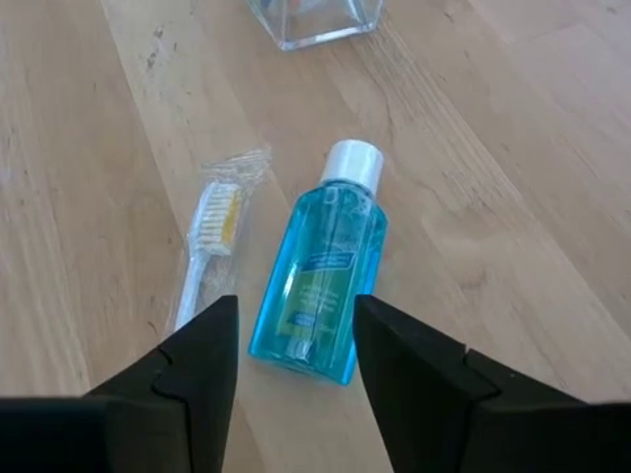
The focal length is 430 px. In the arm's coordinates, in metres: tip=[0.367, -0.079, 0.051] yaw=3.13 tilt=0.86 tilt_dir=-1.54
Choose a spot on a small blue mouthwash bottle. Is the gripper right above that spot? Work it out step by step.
Small blue mouthwash bottle: at (314, 279)
Going straight down, the gripper lands at: (291, 341)
Offset right in the picture ≈ 0.009 m
Offset up in the picture ≈ 0.020 m
Picture right, in the arm's axes = (cos(yaw), sin(yaw)) = (cos(3.13), sin(3.13)) = (-1.000, 0.012)
Picture up, in the arm's axes = (-sin(yaw), cos(yaw)) = (-0.012, -1.000)
Move = offset right * picture right + offset up * picture up = 0.009 * (-1.000, 0.012) + 0.020 * (-0.012, -1.000) = (-0.009, -0.020) m
New position = tip + move = (0.367, -0.079) + (-0.009, -0.020) = (0.358, -0.099) m
Distance to move = sqrt((-0.009)^2 + (-0.020)^2) = 0.022 m
Lined up (within 0.02 m)? 0.022 >= 0.02, so no
